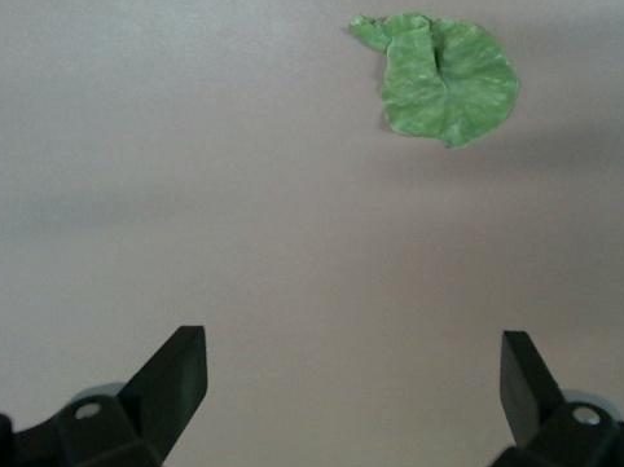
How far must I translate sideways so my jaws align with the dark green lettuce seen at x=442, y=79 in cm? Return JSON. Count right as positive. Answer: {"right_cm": 5.6}
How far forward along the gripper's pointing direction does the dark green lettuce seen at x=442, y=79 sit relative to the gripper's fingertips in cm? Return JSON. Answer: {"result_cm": 26.3}
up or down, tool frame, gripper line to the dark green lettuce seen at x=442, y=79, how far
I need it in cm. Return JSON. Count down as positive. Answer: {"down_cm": -11.1}
